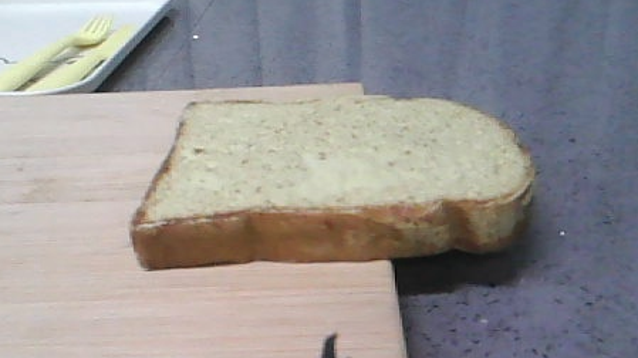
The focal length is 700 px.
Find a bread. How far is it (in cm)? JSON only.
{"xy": [345, 176], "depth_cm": 25.7}
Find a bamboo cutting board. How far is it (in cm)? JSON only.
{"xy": [9, 314], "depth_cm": 22.4}
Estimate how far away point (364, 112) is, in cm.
31.0
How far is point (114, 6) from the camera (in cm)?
63.1
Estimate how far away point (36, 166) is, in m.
0.318
